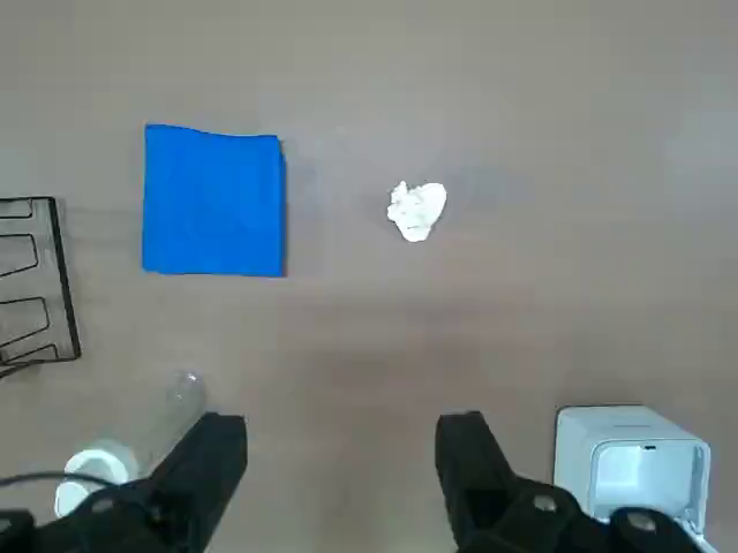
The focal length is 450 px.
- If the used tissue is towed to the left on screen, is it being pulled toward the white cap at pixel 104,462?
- Yes
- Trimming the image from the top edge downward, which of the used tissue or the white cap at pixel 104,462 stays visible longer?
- The white cap
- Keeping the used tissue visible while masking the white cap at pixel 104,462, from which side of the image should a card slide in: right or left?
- Left
